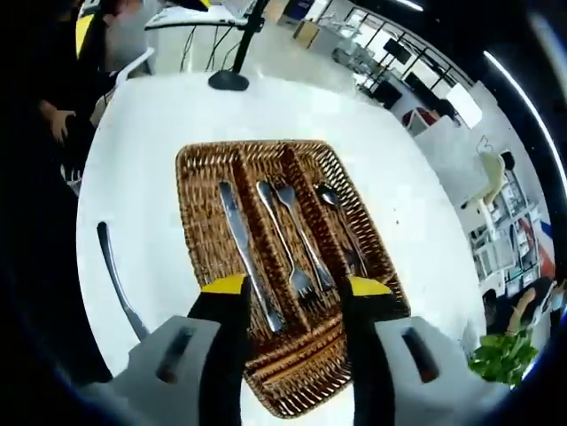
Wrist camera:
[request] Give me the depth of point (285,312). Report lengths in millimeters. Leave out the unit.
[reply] 193
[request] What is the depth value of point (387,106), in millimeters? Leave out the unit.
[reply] 3644
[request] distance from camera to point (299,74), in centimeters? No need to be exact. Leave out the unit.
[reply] 264
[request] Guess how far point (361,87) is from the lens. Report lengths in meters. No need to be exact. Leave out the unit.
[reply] 3.68
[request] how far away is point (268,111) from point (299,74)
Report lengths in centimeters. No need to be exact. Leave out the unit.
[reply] 292
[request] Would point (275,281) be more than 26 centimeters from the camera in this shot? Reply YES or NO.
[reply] NO
